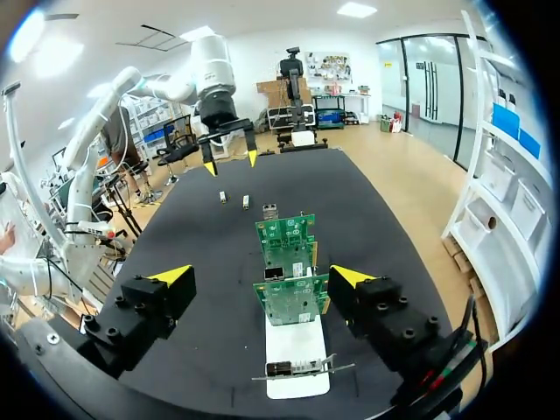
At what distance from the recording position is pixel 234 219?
0.45 m

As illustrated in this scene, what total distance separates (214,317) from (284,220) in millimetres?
201

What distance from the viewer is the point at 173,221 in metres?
0.48

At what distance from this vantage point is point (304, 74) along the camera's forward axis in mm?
3223

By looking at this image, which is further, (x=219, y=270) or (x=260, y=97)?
(x=260, y=97)

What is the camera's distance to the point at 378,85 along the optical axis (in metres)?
3.23

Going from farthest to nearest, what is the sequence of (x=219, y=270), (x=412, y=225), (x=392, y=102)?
(x=392, y=102)
(x=412, y=225)
(x=219, y=270)

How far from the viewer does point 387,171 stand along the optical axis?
1.88m

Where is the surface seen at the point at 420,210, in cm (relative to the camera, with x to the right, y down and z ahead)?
(140.2, 6.0, 127.9)

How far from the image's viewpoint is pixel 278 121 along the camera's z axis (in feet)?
8.72

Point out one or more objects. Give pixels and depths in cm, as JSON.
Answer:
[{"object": "cards", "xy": [292, 297], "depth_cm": 15.0}, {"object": "white holder", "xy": [296, 350], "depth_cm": 18.6}]

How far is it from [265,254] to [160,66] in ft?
16.16

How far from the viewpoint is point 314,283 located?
135mm

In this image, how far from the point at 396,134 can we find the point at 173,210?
4078mm

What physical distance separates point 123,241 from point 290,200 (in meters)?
2.12

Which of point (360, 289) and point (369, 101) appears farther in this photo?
point (369, 101)

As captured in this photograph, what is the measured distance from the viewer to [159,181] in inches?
110.37

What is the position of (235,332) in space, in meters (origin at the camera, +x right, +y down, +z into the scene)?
(-0.048, 0.191, 0.222)
